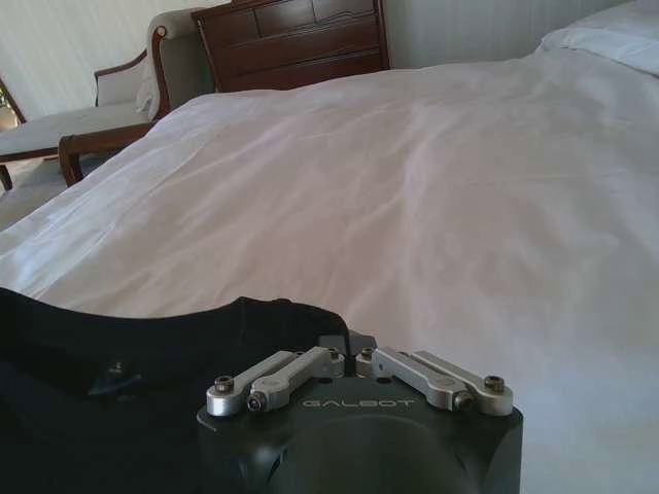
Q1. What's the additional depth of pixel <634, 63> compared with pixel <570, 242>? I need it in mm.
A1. About 376 millimetres.

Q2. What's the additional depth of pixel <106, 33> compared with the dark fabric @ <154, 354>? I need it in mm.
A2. About 2730 millimetres.

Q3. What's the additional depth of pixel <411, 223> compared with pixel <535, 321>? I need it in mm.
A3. About 131 millimetres.

